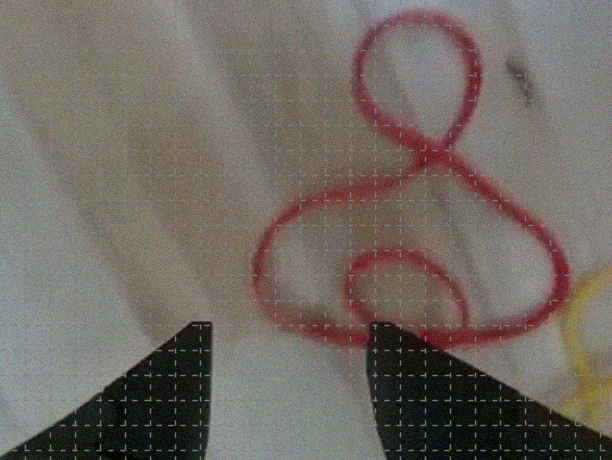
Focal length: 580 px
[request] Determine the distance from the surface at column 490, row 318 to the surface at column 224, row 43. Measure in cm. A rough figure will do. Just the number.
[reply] 9
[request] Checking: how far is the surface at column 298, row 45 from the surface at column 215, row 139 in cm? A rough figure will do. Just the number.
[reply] 3
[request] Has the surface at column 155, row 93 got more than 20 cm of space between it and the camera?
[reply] no
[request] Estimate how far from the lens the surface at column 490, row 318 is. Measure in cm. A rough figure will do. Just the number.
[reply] 14
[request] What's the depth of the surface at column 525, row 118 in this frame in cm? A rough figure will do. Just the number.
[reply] 13
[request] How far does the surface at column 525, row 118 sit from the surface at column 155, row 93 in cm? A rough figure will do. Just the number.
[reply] 8
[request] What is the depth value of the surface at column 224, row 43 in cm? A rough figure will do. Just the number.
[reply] 12
